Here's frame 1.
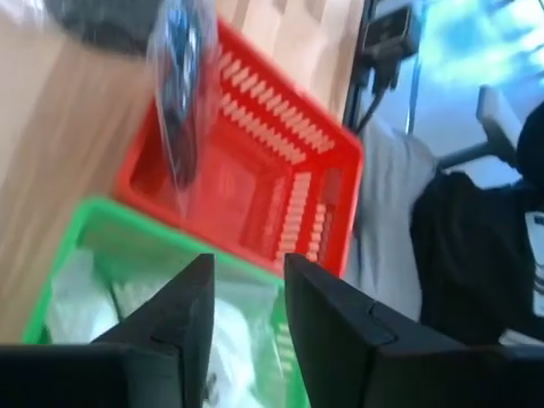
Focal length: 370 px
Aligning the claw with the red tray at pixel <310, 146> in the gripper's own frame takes 5.3 centimeters to the right and 0.5 centimeters up.
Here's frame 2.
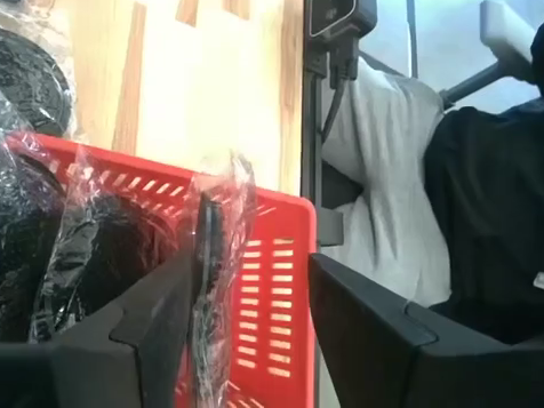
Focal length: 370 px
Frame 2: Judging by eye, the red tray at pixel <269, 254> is 21.9 centimeters from the camera.
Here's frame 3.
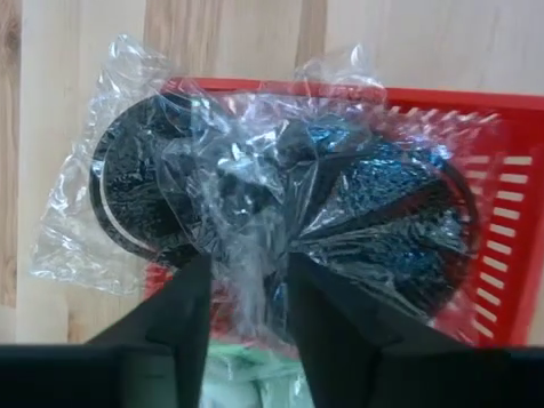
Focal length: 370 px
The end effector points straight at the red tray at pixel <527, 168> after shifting 10.6 centimeters to the right and 2.1 centimeters up.
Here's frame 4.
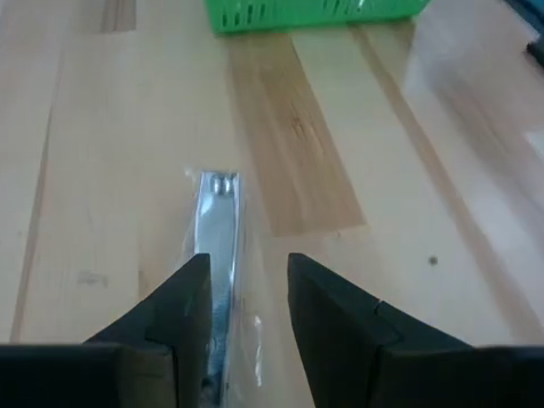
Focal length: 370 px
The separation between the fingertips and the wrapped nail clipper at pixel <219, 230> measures 2.8 centimeters.
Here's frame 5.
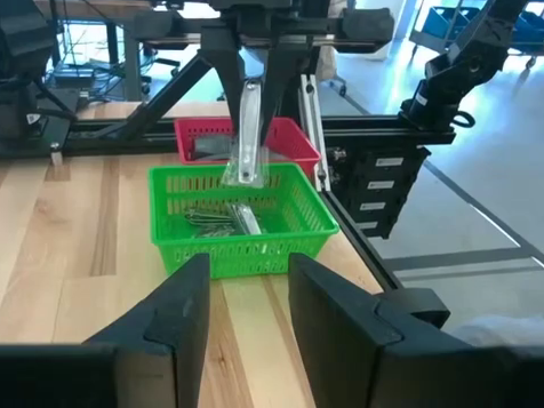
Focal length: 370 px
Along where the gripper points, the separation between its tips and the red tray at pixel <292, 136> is 36.1 centimeters.
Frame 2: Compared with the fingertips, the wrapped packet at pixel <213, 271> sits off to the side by 1.2 centimeters to the left.
